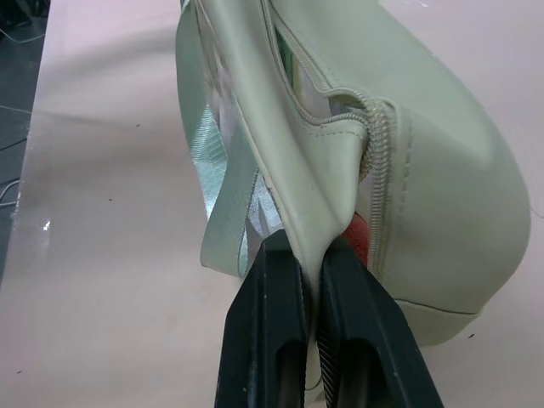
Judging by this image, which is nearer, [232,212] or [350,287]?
[350,287]

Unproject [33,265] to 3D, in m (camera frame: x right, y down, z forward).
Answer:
(-0.168, 0.045, 0.236)

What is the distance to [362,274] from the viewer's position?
69mm

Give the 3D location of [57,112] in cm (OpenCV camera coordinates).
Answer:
(-22.9, -9.9, 35.7)

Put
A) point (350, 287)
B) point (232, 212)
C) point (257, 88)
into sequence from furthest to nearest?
point (232, 212) → point (257, 88) → point (350, 287)

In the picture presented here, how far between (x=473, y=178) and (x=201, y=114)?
0.158 metres

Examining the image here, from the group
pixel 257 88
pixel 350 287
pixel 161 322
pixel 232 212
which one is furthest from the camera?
pixel 161 322

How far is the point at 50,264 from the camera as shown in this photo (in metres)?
0.236

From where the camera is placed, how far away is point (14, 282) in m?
0.227

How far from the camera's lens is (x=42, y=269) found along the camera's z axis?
23.4 centimetres

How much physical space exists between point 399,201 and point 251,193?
0.061 metres

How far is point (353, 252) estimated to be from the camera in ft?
0.250

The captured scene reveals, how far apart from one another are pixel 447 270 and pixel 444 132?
43 millimetres

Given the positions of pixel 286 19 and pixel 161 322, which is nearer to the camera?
pixel 286 19

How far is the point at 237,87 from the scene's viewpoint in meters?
0.093

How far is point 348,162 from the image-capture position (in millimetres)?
83

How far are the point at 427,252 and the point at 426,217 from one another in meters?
0.013

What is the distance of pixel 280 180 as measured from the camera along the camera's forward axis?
0.078 metres

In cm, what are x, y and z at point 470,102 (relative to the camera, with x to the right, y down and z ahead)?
(5.7, -2.9, 9.4)

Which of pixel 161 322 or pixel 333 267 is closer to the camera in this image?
pixel 333 267

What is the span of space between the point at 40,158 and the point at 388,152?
1.107ft

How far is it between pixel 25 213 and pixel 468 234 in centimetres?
30.8

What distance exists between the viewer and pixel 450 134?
8.4 centimetres
